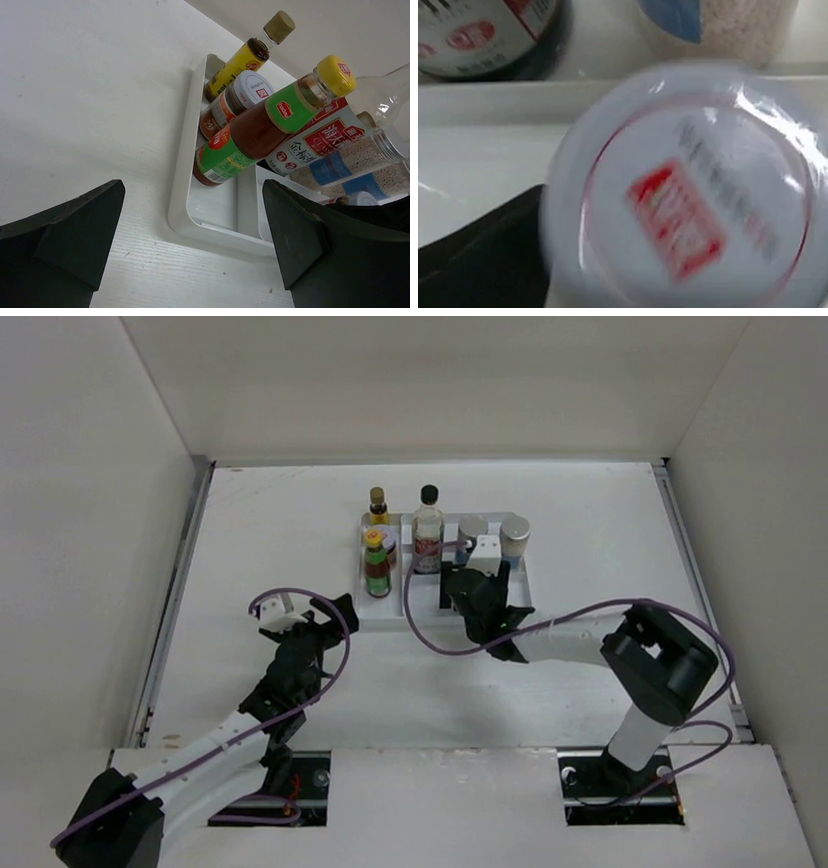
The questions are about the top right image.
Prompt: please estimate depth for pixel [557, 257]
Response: 11.1 centimetres.

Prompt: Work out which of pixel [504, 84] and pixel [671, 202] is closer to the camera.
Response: Pixel [671, 202].

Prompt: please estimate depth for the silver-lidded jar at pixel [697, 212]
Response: 10.6 centimetres.

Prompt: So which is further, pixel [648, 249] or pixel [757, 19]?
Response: Pixel [757, 19].

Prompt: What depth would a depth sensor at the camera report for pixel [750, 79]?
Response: 11.2 centimetres.

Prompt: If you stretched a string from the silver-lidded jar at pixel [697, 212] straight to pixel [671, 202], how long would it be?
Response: 0.5 centimetres.

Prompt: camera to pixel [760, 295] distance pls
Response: 10.2 centimetres.

